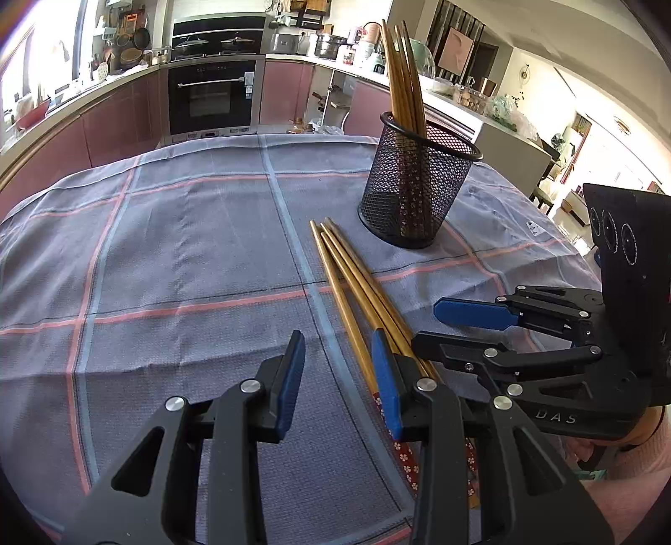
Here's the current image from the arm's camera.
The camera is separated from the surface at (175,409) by 6.0 centimetres.
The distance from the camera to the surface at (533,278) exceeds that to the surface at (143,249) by 7.0 centimetres.
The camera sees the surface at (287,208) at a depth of 22.5 centimetres.
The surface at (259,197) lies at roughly 22.8 centimetres from the camera.
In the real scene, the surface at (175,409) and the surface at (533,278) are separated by 32.1 centimetres, point to point.
